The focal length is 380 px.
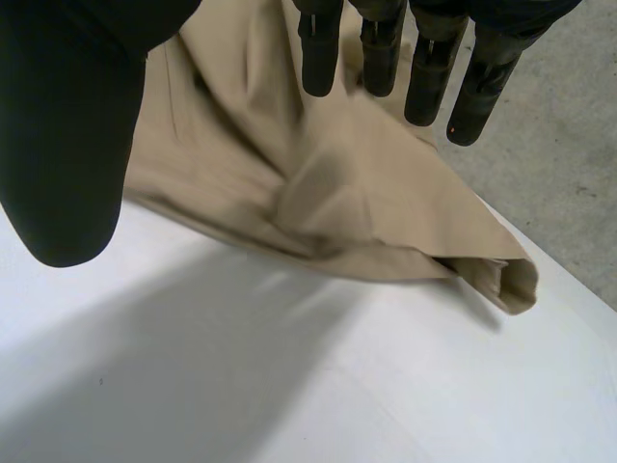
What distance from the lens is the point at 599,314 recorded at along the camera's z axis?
0.55 m

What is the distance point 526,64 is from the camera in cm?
57.4

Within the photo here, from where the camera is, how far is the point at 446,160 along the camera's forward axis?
0.67 meters

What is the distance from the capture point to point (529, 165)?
0.61 m

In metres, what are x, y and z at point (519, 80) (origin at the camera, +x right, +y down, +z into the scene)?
(0.332, -0.229, 0.584)

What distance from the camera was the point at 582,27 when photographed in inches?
20.86

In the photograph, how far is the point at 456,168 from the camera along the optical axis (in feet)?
2.18

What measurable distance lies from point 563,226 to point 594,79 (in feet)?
0.72

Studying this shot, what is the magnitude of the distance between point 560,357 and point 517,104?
1.258 ft

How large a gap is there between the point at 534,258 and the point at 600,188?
13.9cm

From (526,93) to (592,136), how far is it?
0.11 metres

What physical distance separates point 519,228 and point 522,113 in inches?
7.39

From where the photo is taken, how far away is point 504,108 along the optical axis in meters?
0.60

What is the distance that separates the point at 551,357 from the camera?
1.368ft

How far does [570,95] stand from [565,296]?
29.7 centimetres

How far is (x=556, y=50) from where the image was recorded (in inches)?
21.69

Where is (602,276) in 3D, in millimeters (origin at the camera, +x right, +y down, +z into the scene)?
(472, 76, 598)

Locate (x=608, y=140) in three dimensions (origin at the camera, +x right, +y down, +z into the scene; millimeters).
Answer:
(442, -128, 548)
